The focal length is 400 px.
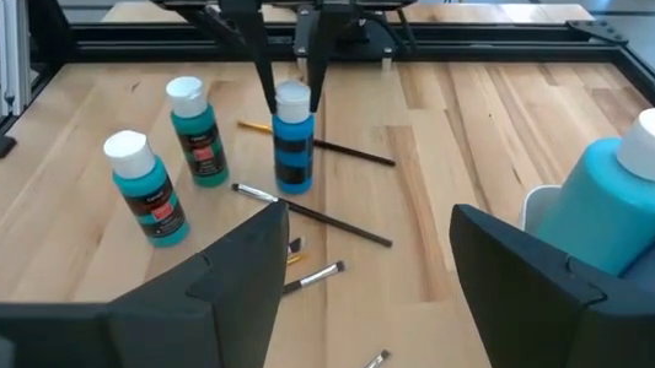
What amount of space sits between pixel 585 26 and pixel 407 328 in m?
0.52

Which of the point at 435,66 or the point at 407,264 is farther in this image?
the point at 435,66

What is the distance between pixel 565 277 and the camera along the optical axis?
65 mm

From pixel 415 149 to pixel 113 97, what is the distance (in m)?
0.35

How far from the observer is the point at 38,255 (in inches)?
12.63

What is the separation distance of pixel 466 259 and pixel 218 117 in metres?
0.39

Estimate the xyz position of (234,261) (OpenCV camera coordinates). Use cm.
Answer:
(-1.6, 1.4, 7.0)

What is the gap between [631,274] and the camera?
8.07 inches

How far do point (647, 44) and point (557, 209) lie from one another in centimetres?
282.5

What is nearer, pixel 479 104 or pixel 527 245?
pixel 527 245

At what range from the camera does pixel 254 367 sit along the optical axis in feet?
0.26

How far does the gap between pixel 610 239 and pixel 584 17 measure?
542 millimetres

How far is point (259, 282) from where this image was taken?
79 mm

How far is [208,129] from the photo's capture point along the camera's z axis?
326 millimetres

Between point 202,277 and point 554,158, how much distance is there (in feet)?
1.35

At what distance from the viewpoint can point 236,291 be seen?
0.07 metres

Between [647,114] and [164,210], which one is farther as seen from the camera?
[164,210]

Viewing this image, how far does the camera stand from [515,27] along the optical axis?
0.54 metres

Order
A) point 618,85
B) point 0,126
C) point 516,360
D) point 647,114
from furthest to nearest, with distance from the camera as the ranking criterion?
1. point 618,85
2. point 0,126
3. point 647,114
4. point 516,360

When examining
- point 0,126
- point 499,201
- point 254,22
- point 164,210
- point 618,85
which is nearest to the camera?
point 254,22

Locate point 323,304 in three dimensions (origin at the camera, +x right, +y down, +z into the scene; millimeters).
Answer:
(-2, 88, 292)

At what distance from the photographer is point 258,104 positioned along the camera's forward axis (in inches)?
17.80

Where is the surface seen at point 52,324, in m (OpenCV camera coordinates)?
(-0.025, 0.013, 0.036)
